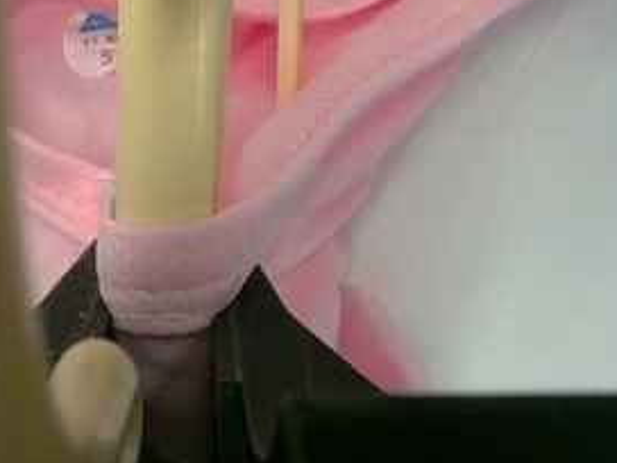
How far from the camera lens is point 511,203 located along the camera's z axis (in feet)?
0.974

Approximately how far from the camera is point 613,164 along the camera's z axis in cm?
29.2

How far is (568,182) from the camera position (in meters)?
0.294

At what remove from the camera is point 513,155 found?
11.56 inches

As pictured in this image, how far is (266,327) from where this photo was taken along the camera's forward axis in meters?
0.102

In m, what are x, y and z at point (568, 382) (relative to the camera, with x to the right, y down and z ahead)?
(0.085, 0.049, 0.308)

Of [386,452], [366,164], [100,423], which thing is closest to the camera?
[386,452]

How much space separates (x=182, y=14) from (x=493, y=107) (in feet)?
0.663

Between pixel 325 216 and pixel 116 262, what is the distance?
7.51 inches

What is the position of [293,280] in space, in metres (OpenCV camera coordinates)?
(-0.006, 0.016, 0.300)

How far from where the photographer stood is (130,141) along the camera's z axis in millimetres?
105

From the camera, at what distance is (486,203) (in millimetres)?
297

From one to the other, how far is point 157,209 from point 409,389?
220 mm

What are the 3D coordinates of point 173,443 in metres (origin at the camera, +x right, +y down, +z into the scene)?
(-0.016, 0.025, 0.107)

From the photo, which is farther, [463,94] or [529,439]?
[463,94]

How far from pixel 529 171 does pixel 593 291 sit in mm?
44

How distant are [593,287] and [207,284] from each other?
0.726 feet

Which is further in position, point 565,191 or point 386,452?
point 565,191

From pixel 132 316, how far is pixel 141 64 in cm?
3.0

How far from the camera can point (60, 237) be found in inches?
12.45

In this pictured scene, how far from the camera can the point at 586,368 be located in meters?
0.307

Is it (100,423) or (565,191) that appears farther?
(565,191)

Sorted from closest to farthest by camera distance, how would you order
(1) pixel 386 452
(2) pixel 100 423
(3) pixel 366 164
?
1. (1) pixel 386 452
2. (2) pixel 100 423
3. (3) pixel 366 164
